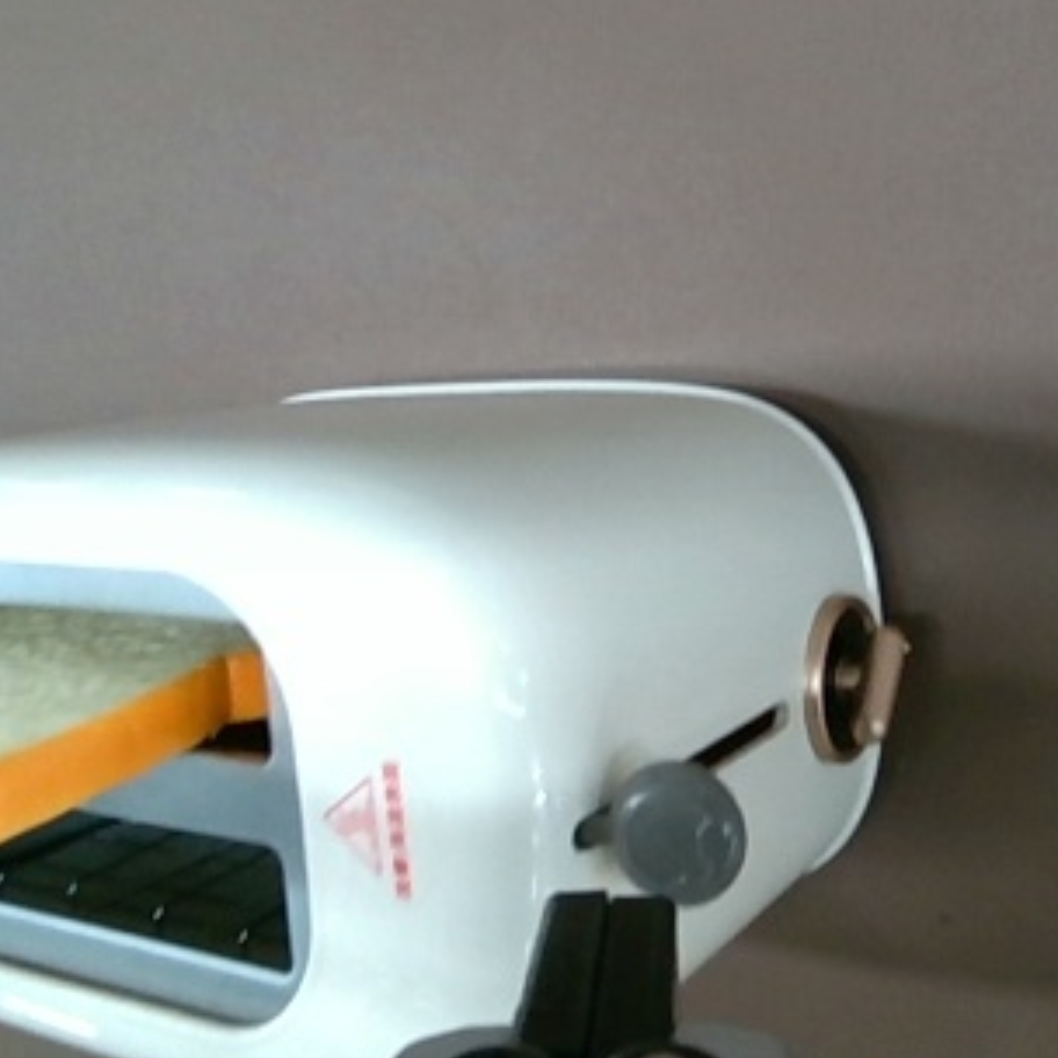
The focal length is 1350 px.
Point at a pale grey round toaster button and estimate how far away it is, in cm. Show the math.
Position in the image: (680, 826)
Edge pixels: (628, 781), (729, 882)
Span in the image = sqrt((729 - 628)^2 + (882 - 781)^2) = 143 px
Physical span ≈ 2.3 cm
Depth = focal length * physical span / span in the image = 1350 * 2.3 / 143 = 21.7 cm
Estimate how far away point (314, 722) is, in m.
0.229
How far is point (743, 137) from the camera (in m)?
0.354
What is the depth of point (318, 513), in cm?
23.1
